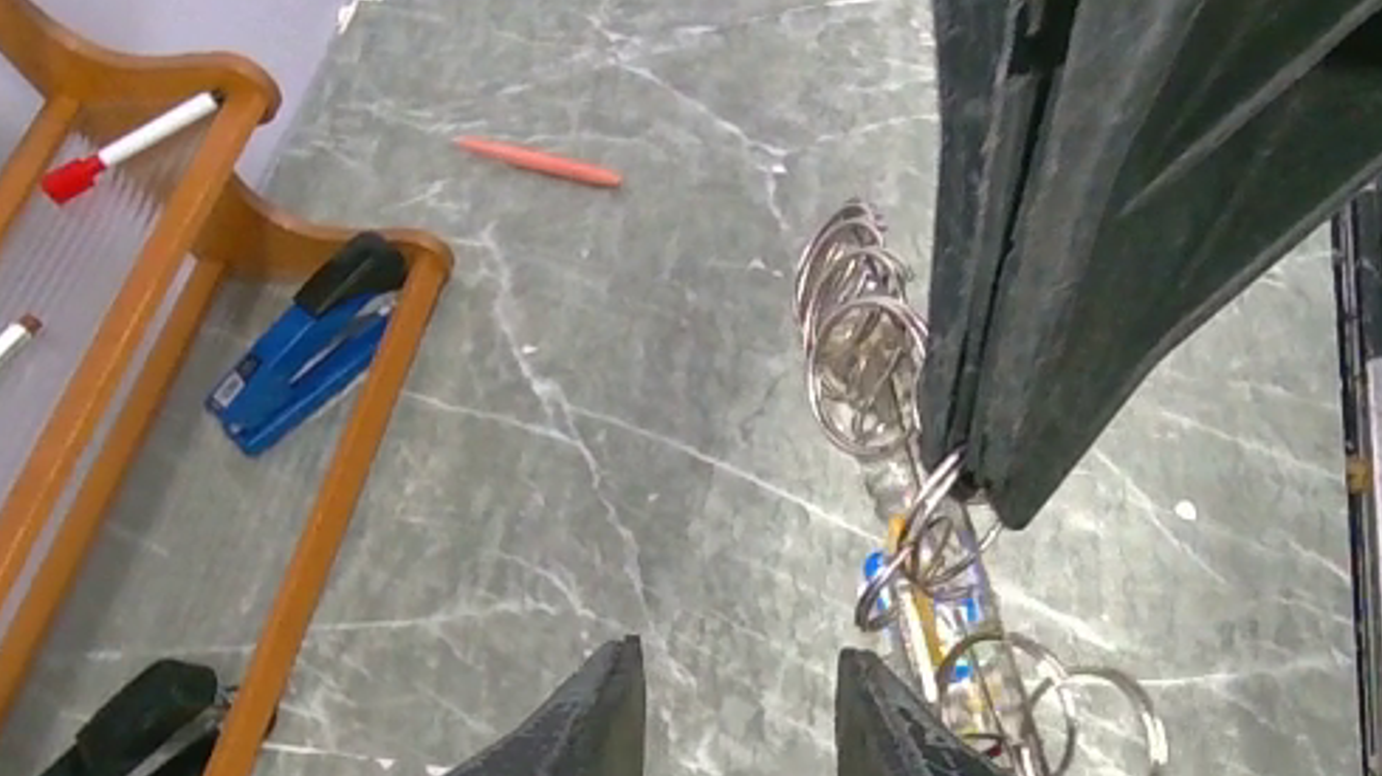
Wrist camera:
Prompt: Teleop here, how wide is the blue stapler seen at column 297, row 362 so I can set the jaws? Report lengths in inches.
Response: 2.2

Prompt: Now determine: the orange pen seen at column 537, row 159 or the black stapler seen at column 100, row 757, which is farther from the camera?
Response: orange pen

Prompt: What is the longest measurement of the blue stapler seen at column 297, row 362? Report lengths in inches.
Response: 5.9

